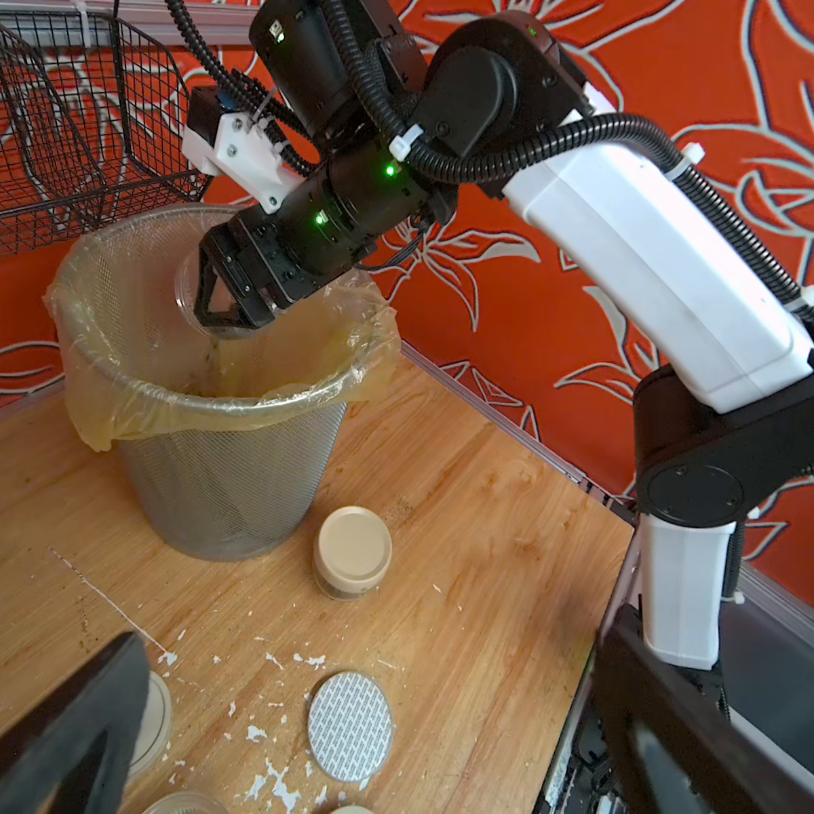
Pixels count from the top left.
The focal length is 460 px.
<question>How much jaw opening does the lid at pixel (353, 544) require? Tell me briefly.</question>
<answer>The real width of the lid at pixel (353, 544) is roughly 8.0 cm.</answer>
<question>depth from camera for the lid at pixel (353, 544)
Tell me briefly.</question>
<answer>The lid at pixel (353, 544) appears at a camera distance of 48.3 cm.</answer>
